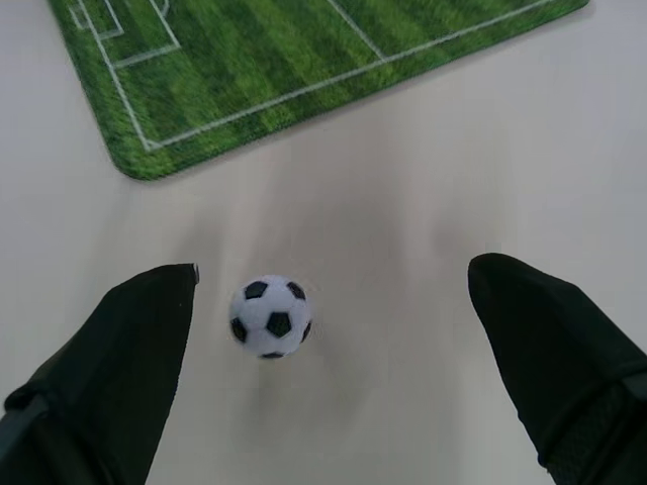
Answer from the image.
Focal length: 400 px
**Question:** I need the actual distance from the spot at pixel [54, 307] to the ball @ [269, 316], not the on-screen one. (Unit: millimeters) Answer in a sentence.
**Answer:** The distance of the spot at pixel [54, 307] from the ball @ [269, 316] is about 78 millimeters.

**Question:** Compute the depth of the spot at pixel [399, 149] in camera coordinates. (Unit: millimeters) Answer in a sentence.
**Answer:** The z-distance from the camera to the spot at pixel [399, 149] is 154 millimeters.

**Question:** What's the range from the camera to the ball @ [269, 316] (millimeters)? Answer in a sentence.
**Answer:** The depth at the ball @ [269, 316] is 99 millimeters.

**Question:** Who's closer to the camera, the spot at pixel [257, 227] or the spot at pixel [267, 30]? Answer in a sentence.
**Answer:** Between the spot at pixel [257, 227] and the spot at pixel [267, 30], the one closer to the camera is the spot at pixel [257, 227].

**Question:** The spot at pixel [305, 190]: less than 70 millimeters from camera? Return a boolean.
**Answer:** False

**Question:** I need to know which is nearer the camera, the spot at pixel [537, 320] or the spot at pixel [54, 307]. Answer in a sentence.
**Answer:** When the spot at pixel [537, 320] and the spot at pixel [54, 307] are compared by distance to the camera, the closer is the spot at pixel [537, 320].

